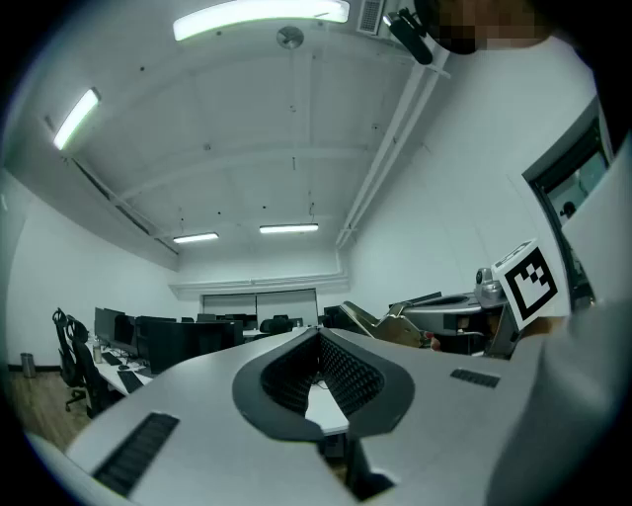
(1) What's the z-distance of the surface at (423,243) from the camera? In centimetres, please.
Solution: Looks like 167.0 cm.
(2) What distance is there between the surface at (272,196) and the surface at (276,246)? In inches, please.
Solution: About 71.1 in, straight-line.
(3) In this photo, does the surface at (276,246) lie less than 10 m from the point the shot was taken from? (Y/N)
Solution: Y
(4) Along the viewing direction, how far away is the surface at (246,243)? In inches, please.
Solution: The camera is 171.5 in from the surface at (246,243).
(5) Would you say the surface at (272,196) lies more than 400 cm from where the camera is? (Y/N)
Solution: N
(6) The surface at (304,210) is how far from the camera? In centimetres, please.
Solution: 341.5 cm, roughly.
